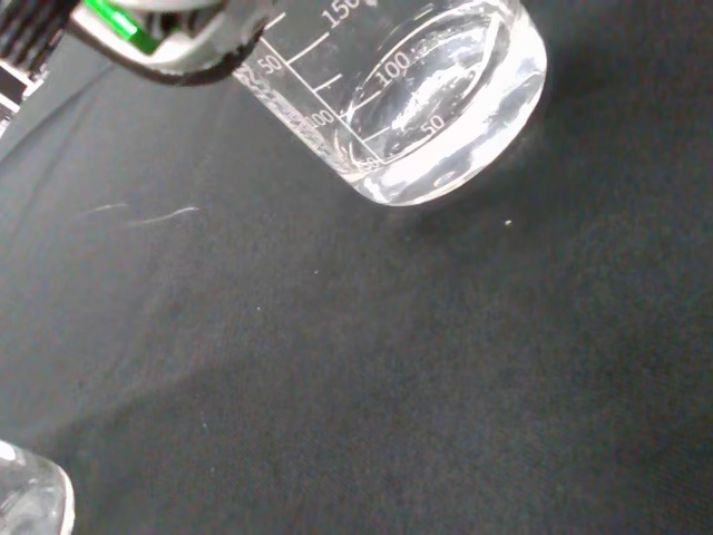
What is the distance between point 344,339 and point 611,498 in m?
0.081

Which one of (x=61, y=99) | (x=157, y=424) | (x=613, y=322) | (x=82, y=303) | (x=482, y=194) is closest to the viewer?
(x=613, y=322)

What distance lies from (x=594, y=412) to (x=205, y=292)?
0.154 m

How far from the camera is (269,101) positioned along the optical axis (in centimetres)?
17.0

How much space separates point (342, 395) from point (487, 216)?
5.6 centimetres

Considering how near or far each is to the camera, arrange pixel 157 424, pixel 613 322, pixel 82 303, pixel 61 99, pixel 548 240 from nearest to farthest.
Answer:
pixel 613 322 → pixel 548 240 → pixel 157 424 → pixel 82 303 → pixel 61 99

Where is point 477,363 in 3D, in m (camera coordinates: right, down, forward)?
(0.025, 0.020, 0.142)

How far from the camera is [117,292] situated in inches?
11.46

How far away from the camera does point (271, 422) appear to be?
176 mm

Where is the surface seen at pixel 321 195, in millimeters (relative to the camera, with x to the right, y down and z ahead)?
(-13, -24, 224)

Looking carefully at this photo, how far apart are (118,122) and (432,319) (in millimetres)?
357

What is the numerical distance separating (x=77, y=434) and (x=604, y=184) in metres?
0.194

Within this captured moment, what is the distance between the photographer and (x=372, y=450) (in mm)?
148

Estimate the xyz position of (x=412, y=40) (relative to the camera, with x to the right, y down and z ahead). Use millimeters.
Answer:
(12, -52, 156)

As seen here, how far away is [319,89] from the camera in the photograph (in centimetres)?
16.3

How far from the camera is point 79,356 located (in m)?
0.279

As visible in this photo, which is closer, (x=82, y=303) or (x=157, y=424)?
(x=157, y=424)

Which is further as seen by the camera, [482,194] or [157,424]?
[157,424]

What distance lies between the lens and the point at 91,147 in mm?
457

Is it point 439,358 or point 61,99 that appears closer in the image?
point 439,358

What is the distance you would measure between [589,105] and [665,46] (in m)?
0.021

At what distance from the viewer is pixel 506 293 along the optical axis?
148 mm

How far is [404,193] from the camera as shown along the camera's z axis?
18.3 centimetres
